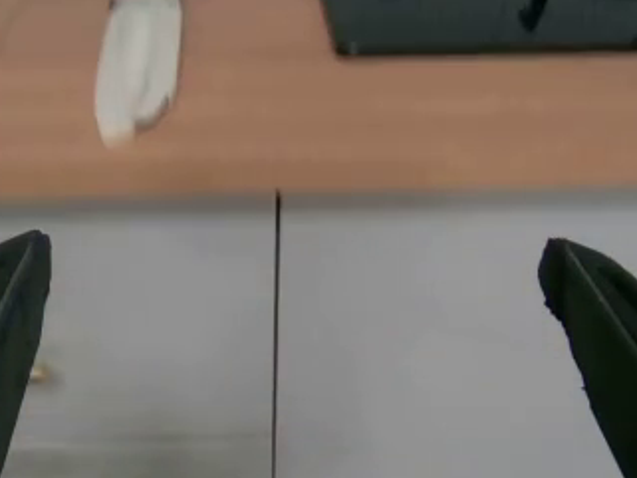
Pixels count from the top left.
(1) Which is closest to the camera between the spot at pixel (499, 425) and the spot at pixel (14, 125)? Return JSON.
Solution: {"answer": "spot at pixel (14, 125)"}
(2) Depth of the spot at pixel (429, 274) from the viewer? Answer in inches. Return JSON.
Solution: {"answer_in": 14.1}
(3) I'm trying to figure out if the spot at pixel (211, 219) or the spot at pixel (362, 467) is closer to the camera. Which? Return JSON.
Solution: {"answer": "spot at pixel (211, 219)"}
